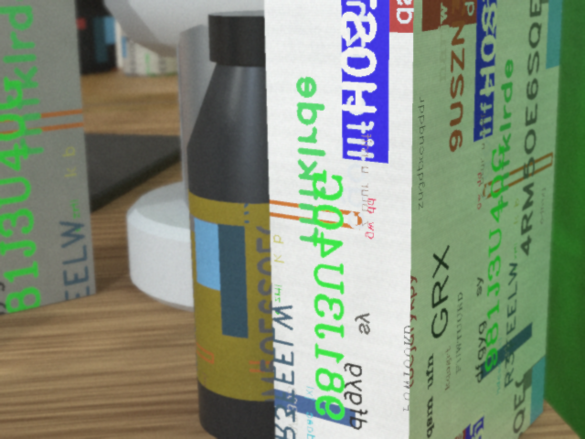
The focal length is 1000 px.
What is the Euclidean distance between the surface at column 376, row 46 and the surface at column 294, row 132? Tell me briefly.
1.2 inches or so.
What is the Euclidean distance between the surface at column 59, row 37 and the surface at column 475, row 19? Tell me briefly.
8.5 inches or so.
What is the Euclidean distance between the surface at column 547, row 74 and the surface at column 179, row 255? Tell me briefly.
7.0 inches or so.
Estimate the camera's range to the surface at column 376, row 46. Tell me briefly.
Close to 8.4 inches.
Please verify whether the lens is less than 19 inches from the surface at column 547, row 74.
yes
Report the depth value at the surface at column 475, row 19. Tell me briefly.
9.2 inches.
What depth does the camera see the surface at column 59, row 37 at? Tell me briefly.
About 15.7 inches from the camera.
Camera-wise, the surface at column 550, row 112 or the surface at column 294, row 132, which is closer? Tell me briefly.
Pretty sure it's the surface at column 294, row 132.
